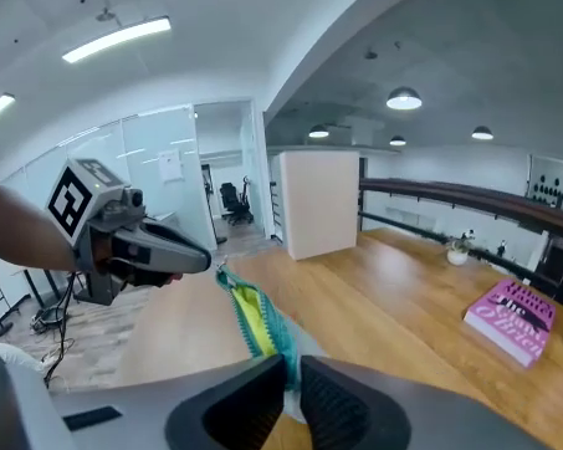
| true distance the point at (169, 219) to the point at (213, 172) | 10.0 ft. |
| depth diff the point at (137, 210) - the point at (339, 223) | -1.2 ft. |
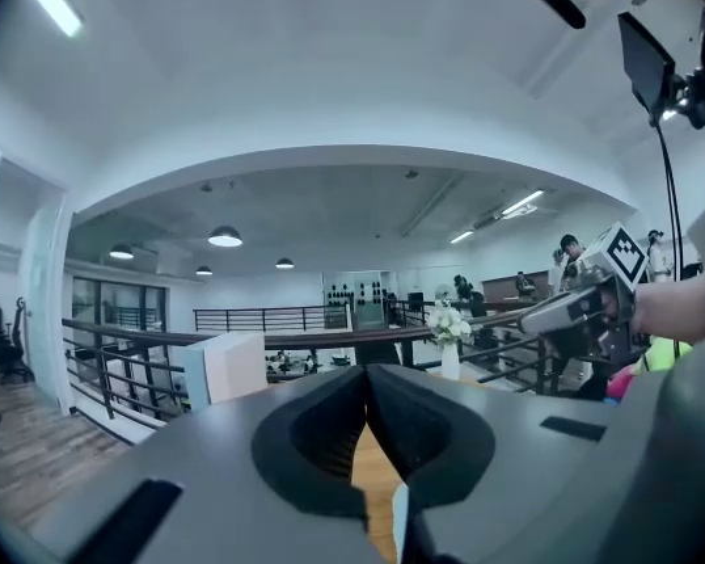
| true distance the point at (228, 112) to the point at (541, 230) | 21.0 ft. |
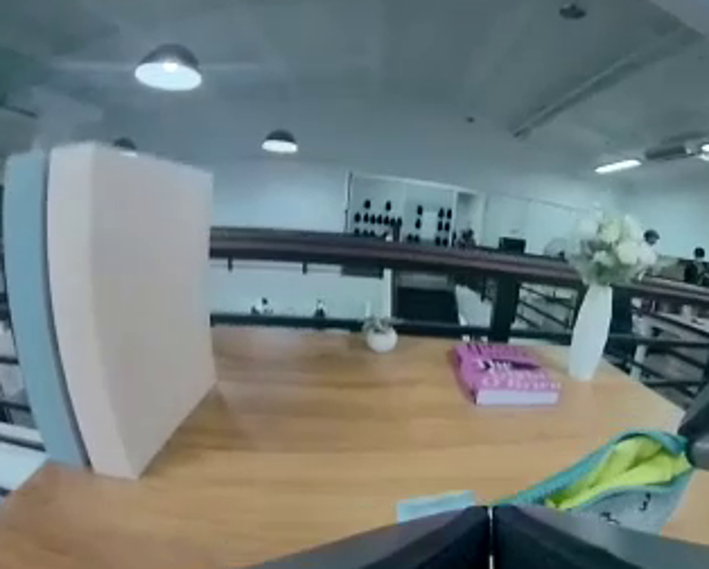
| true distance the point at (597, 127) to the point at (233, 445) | 20.4 ft. |
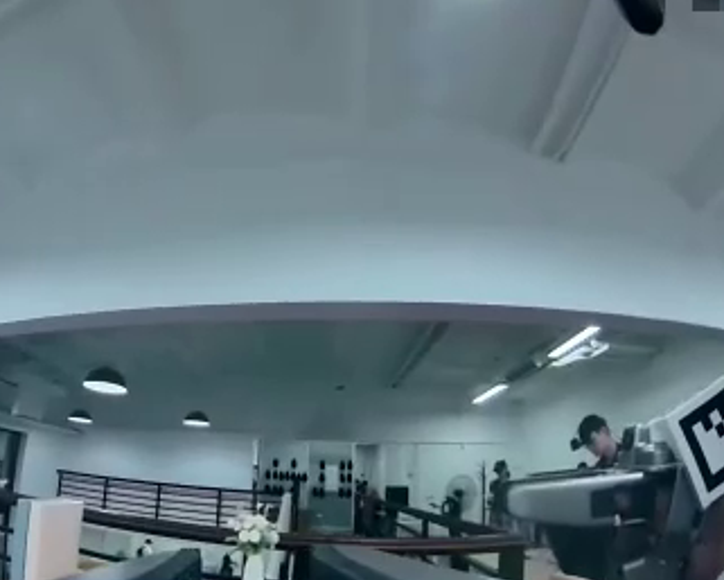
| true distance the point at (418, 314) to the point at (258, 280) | 2.9 ft. |
